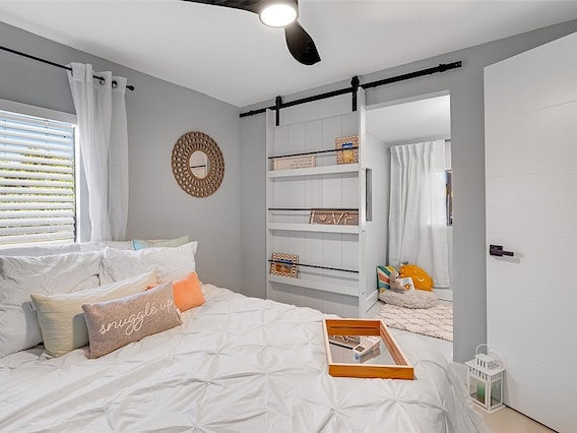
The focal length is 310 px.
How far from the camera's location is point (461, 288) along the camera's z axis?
248cm

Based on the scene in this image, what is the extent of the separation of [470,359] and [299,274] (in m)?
1.62

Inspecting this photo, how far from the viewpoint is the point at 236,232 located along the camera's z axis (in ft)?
12.0

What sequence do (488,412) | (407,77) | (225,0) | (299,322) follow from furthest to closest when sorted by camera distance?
(407,77) → (488,412) → (299,322) → (225,0)

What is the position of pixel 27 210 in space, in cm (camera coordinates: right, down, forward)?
(-174, -4, 201)

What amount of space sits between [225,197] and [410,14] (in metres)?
2.38

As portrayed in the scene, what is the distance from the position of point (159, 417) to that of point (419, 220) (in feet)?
15.7

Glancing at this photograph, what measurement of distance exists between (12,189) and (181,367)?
167cm

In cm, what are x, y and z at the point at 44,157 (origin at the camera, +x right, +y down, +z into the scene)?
(-170, -41, 209)

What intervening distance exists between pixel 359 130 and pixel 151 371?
2.46 metres

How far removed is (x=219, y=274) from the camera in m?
3.44

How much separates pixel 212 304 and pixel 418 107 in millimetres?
3073

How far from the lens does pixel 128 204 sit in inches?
99.7

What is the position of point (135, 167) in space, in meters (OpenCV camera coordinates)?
(-1.32, -0.43, 2.63)

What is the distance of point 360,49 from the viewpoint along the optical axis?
2409 mm

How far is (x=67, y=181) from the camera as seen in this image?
2.21 m

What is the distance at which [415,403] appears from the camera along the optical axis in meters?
1.10

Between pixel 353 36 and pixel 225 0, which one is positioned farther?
pixel 353 36

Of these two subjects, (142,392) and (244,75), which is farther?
(244,75)

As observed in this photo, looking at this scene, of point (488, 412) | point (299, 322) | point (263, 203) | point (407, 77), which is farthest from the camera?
point (263, 203)

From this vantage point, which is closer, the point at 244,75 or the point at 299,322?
the point at 299,322

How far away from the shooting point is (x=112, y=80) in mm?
2342

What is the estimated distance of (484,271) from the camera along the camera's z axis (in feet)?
7.83
